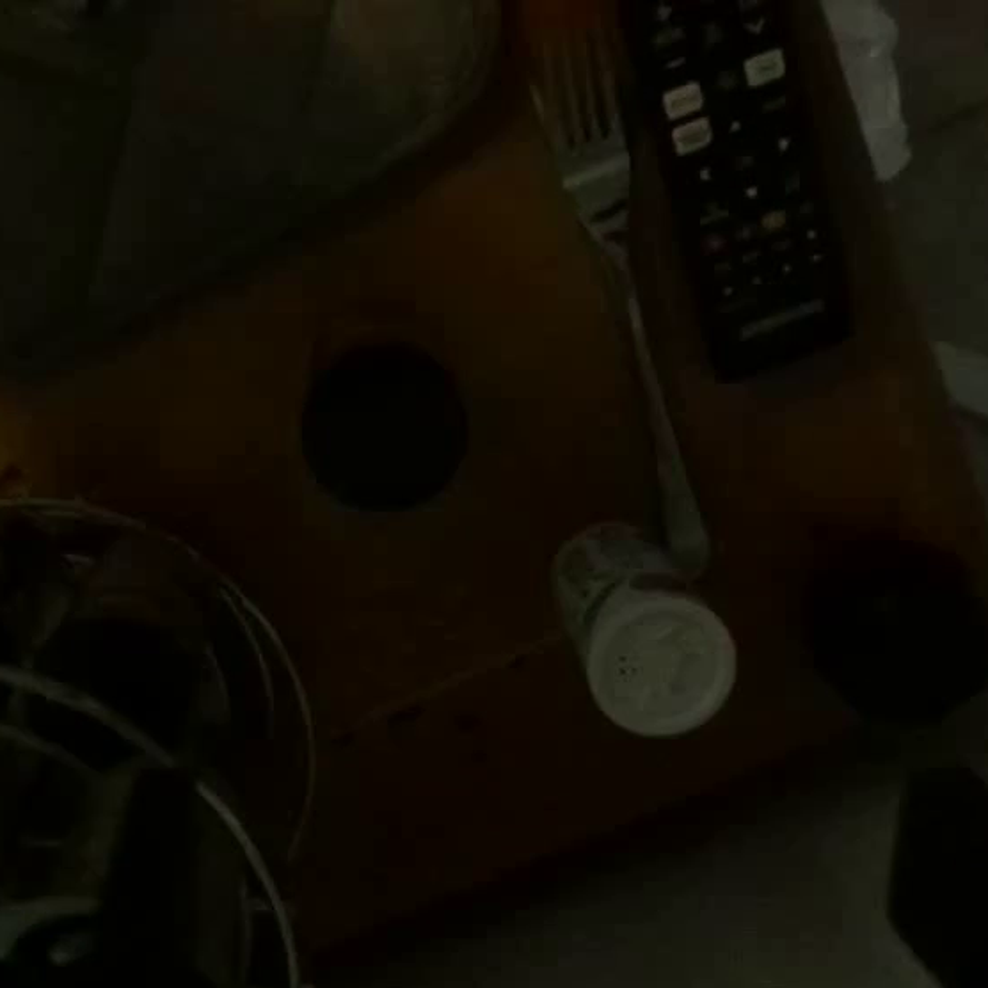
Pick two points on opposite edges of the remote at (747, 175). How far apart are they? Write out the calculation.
Real span ≈ 4.4 cm
Edges: (667, 194), (821, 159)
Span in the image = √((821 − 667)² + (194 − 159)²) = 158 px
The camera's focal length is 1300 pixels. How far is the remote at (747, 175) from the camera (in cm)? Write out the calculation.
Depth = focal length × real span / span in the image = 1300 × 4.4 / 158 = 36.2 cm
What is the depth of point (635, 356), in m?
0.426
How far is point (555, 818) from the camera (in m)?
0.495
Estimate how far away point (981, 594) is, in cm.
42.3
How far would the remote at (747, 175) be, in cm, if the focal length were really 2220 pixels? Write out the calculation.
Depth = focal length × real span / span in the image = 2220 × 4.4 / 158 = 61.8 cm
